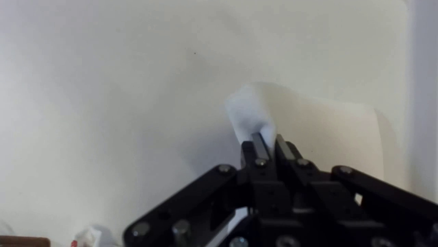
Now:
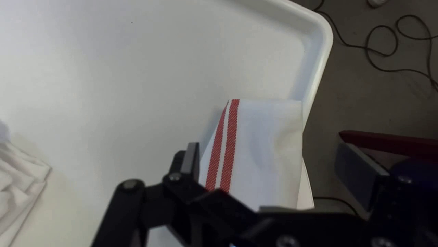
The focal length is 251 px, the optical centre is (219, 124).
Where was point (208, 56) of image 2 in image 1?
[293, 59]
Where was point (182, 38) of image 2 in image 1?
[255, 49]
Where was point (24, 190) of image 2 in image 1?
out of view
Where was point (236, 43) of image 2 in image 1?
[320, 30]
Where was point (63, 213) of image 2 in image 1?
out of view
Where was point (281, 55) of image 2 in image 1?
[379, 24]
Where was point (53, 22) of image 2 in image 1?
[102, 87]
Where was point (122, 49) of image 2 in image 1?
[192, 89]
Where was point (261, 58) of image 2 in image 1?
[356, 38]
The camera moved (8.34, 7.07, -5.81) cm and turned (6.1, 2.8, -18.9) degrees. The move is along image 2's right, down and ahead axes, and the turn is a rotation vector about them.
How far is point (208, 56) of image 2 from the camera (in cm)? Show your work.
In image 1: (293, 59)
Lens distortion: small
Corrected for the turn = (293, 59) rotated by (-6.1, -2.8, 18.9) degrees = (291, 112)
Parallax in x = 291 − 208 = 83 px
Pixels from centre = 291 − 219 = 72 px
Depth = (focal length × move right − pixels from centre × move ahead) ÷ parallax = (251 × 8.34 − 72 × (-5.81)) ÷ 83 = (2093.34 − (-418.32)) ÷ 83 = 2511.66 ÷ 83 = 30.3 cm
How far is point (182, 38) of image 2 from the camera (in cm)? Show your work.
In image 1: (255, 49)
Lens distortion: small
Corrected for the turn = (255, 49) rotated by (-6.1, -2.8, 18.9) degrees = (259, 90)
Parallax in x = 259 − 182 = 77 px
Pixels from centre = 259 − 219 = 40 px
Depth = (focal length × move right − pixels from centre × move ahead) ÷ parallax = (251 × 8.34 − 40 × (-5.81)) ÷ 77 = (2093.34 − (-232.4)) ÷ 77 = 2325.74 ÷ 77 = 30.2 cm
